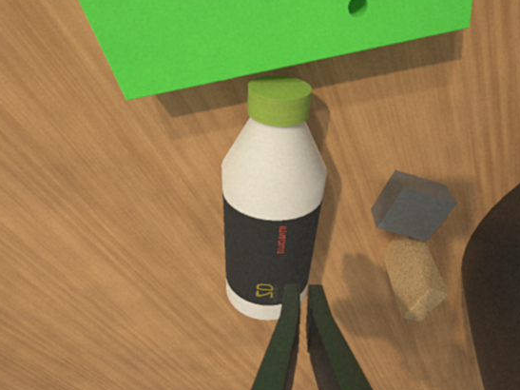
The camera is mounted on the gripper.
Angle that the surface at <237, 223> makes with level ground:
42 degrees
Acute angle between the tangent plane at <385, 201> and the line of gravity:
0 degrees
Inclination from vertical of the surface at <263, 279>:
84 degrees
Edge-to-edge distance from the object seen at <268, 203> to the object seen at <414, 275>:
2.3 inches
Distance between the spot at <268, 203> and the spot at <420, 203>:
4.1 inches
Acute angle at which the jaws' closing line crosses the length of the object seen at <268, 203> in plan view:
87 degrees
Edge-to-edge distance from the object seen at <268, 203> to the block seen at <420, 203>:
1.6 inches
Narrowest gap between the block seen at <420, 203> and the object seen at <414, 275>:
0.2 inches
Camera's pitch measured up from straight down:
36 degrees
